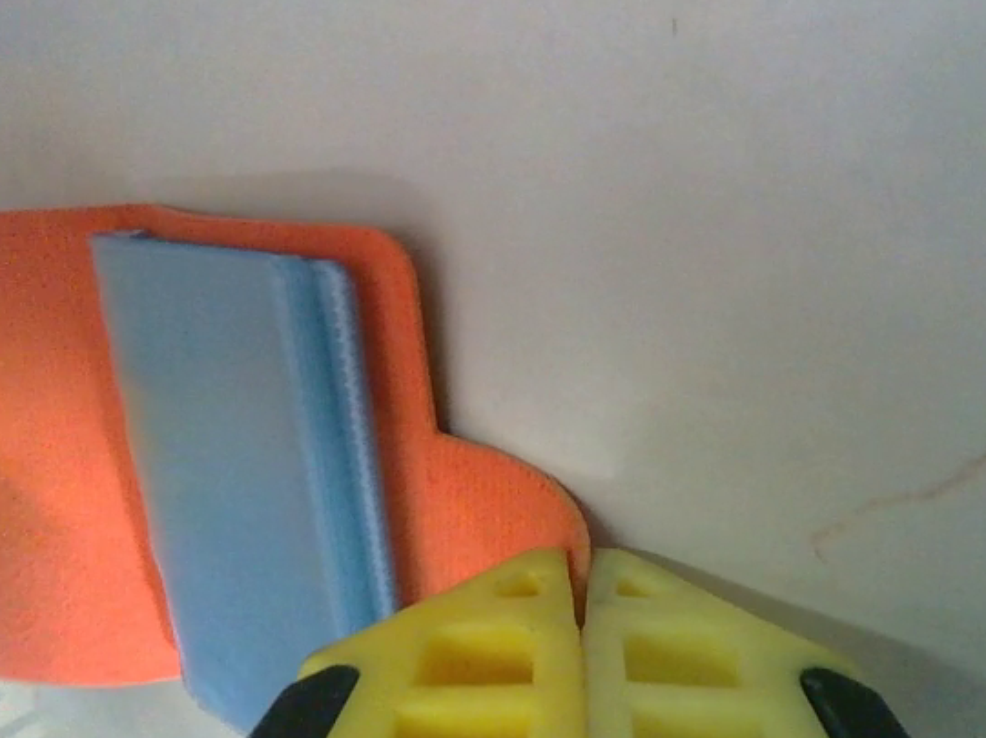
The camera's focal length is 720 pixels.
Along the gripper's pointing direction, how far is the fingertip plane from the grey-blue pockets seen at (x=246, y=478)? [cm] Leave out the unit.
2.2
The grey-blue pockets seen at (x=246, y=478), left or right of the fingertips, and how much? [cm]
left by 5.4
